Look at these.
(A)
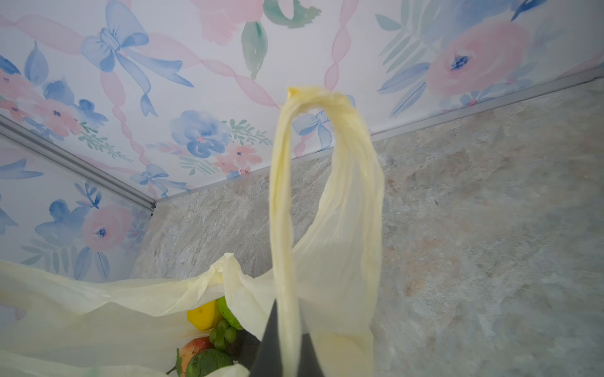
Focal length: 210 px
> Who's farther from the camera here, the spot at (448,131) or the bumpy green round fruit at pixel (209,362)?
The spot at (448,131), I'd say.
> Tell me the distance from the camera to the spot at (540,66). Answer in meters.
Estimated at 0.362 meters.
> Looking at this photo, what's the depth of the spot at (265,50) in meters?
0.367 meters, roughly.
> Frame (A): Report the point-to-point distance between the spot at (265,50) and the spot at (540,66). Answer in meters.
It's about 0.472 meters.
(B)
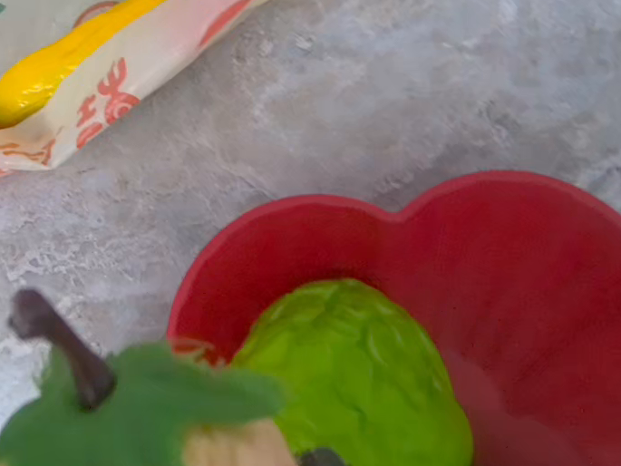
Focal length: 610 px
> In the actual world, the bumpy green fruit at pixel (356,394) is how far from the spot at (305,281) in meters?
About 0.054 meters.
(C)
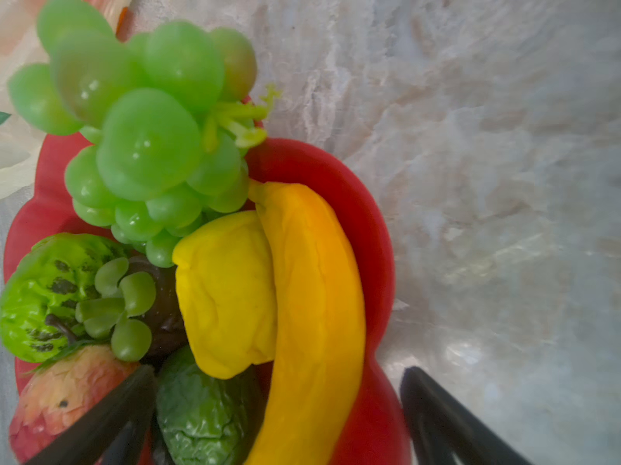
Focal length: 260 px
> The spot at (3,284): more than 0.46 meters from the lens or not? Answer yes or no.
no
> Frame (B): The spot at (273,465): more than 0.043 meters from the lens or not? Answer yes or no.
yes
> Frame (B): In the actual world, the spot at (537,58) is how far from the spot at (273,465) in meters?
About 0.242 meters.
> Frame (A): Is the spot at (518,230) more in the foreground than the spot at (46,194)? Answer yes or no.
yes
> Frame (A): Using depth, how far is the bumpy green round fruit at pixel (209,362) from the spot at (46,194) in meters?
They're about 0.626 meters apart.
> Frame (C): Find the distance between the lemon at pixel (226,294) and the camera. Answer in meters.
0.095 meters, roughly.
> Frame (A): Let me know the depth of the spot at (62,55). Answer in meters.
The spot at (62,55) sits about 0.385 meters away.
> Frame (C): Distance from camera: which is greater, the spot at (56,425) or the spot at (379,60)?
The spot at (379,60) is more distant.
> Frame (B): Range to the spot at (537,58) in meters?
Looks like 0.278 meters.
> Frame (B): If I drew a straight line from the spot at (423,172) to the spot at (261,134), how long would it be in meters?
Estimated: 0.068 meters.
